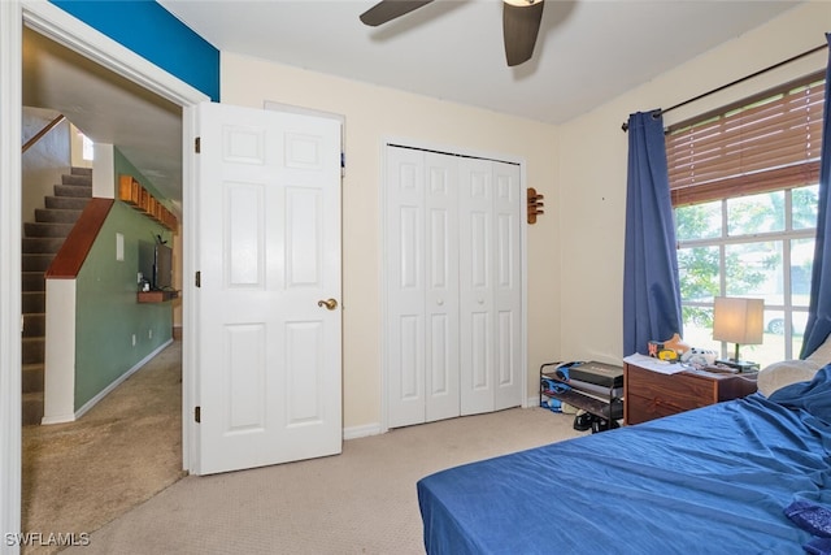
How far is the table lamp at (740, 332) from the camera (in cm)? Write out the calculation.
Endpoints: (738, 297), (738, 370)
Physical span ≈ 38.8 cm
Apparent span = 370 − 297 = 73 px
Focal length ≈ 370 px
Depth = focal length × physical span / apparent span = 370 × 38.8 / 73 = 196.7 cm
